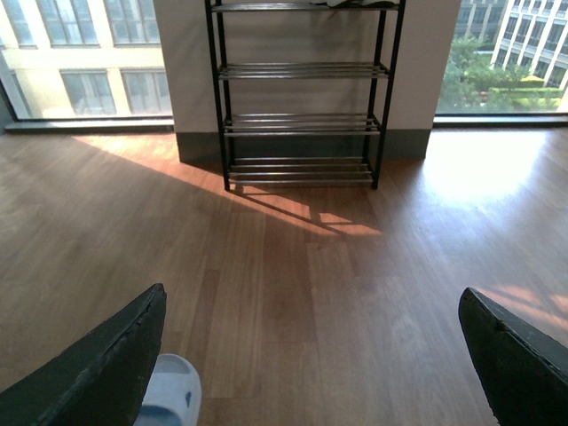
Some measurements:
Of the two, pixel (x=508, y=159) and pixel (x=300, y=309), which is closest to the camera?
pixel (x=300, y=309)
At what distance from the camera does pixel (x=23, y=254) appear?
906 millimeters
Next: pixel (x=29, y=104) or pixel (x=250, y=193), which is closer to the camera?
pixel (x=250, y=193)
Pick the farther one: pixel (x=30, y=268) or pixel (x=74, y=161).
pixel (x=74, y=161)
